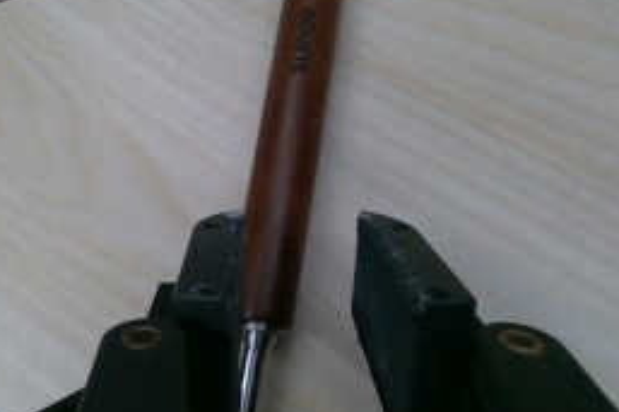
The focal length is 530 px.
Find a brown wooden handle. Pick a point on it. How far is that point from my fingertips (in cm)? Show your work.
Where the fingertips would meet: pixel (288, 244), depth ≈ 11.2 cm
Brown wooden handle: pixel (280, 184), depth ≈ 14.3 cm
Ahead = object depth − fingertip depth = 14.3 − 11.2 = 3.1 cm
Right of the fingertips ≈ 0.0 cm
Down from the fingertips ≈ -1.5 cm
Straight-line distance = √(ahead² + right² + down²) = √(3.1² + 0.0² + (-1.5)²) = 3.4 cm
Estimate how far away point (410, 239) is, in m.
0.088
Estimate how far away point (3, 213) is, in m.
0.159
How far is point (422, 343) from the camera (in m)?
0.071
